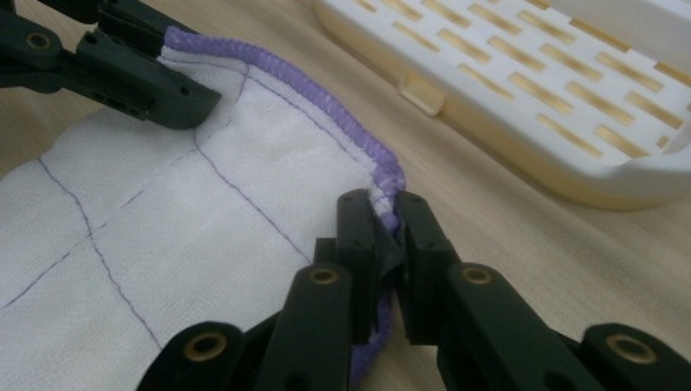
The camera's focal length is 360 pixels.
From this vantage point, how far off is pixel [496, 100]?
Roughly 11.6 cm from the viewpoint.
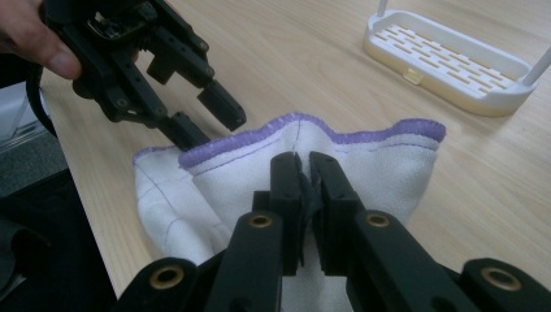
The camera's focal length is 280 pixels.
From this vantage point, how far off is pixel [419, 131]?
Roughly 11.4 cm from the viewpoint.
